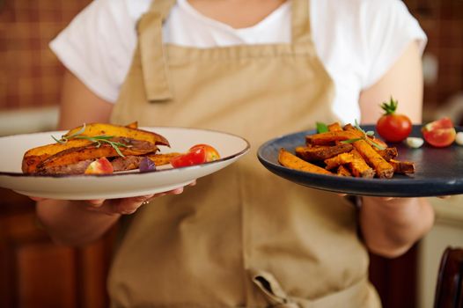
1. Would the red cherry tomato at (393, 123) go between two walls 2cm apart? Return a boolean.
false
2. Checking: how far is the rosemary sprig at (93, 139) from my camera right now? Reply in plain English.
The range from the camera to the rosemary sprig at (93, 139) is 90.9cm.
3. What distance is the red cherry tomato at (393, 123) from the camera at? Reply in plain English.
The camera is separated from the red cherry tomato at (393, 123) by 99.6cm.
